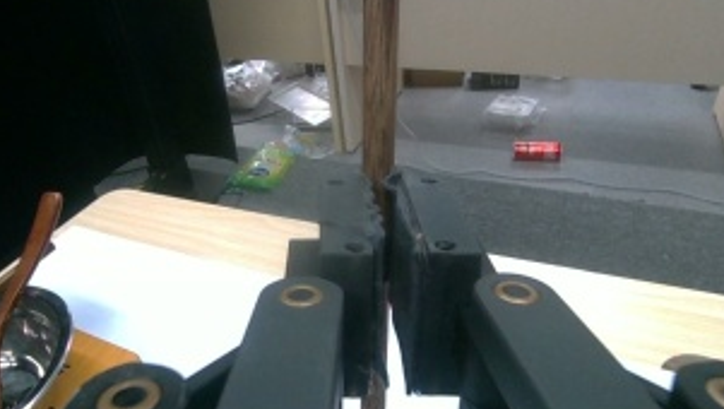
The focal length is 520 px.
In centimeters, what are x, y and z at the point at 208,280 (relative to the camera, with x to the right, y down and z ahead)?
(-11.9, 5.8, 40.1)

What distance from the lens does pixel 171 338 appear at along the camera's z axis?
1.167 ft

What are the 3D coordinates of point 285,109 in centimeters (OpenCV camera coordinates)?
(-31.9, -39.3, 212.8)

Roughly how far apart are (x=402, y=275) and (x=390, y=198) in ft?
0.054

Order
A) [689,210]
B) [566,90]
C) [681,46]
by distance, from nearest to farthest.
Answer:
[681,46] < [689,210] < [566,90]

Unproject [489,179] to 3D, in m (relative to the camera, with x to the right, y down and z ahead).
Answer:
(0.398, -0.081, 1.671)

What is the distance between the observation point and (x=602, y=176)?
163.4 centimetres

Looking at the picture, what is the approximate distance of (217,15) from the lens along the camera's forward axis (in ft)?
5.690

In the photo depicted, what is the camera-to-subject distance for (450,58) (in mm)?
1543

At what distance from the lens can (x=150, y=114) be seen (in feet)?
4.867

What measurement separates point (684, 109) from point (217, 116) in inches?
65.26

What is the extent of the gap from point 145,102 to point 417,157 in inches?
35.31

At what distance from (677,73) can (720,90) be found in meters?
0.642

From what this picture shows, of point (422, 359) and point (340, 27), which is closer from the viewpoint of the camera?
point (422, 359)

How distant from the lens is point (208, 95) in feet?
4.730

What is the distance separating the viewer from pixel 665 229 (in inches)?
55.75

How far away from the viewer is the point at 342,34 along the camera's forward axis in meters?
1.616

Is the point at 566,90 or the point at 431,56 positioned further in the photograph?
the point at 566,90

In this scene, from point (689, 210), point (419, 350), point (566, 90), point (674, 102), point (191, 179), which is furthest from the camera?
point (566, 90)

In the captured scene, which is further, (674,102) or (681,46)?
(674,102)

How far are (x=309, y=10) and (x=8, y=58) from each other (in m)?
0.844

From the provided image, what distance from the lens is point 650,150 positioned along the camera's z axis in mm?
1738

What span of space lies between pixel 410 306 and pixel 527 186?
1.620 m
